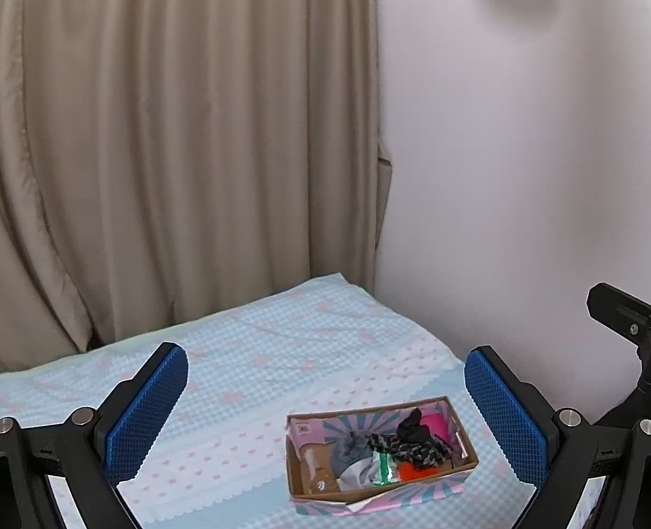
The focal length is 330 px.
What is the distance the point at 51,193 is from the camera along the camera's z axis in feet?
2.265

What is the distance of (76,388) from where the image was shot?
683 mm

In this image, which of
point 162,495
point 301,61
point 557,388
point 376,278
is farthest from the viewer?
point 376,278

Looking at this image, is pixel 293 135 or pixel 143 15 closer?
pixel 143 15

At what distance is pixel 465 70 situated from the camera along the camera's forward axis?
75.3 cm

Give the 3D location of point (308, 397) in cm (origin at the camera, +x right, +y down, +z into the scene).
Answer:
(-4.2, 32.3, 76.0)

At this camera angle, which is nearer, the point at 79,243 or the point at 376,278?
the point at 79,243

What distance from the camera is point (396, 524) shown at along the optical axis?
0.457 m

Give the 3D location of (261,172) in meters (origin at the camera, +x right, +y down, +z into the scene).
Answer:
(-0.203, -0.288, 1.001)

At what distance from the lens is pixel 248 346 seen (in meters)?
0.892

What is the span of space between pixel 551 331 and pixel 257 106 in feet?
3.470

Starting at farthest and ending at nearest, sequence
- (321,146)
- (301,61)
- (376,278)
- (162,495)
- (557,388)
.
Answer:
(376,278), (321,146), (301,61), (557,388), (162,495)

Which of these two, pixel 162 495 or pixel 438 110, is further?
pixel 438 110

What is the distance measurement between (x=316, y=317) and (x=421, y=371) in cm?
35.7

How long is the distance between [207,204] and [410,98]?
73.4 cm

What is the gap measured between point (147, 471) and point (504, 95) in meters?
1.225

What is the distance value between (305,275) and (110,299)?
2.341ft

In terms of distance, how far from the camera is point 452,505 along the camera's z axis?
0.478 m

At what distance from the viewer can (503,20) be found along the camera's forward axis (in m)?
0.584

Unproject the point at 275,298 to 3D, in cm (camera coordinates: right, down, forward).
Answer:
(-16.2, 11.0, 106.8)

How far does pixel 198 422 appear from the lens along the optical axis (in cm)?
67.2

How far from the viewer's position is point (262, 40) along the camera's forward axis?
0.830 meters

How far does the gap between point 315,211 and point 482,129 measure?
2.139ft
